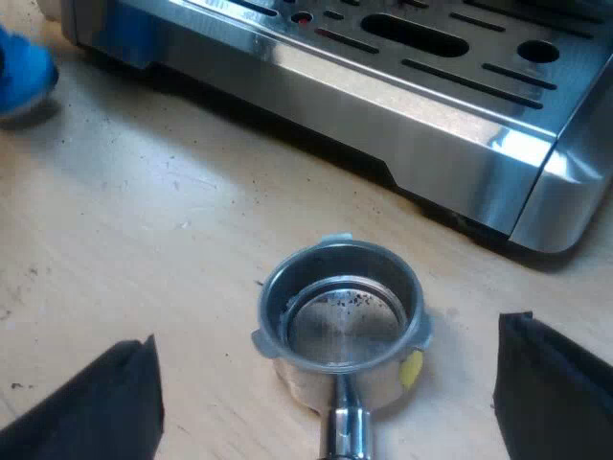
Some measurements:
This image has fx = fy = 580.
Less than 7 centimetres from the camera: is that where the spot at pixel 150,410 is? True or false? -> false
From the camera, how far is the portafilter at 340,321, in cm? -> 22.6 centimetres
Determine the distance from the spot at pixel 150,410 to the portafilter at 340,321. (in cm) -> 12.8 centimetres
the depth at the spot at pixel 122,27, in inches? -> 13.0 inches
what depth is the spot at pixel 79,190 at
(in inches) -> 11.7 inches
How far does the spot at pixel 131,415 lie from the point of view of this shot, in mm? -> 95 millimetres
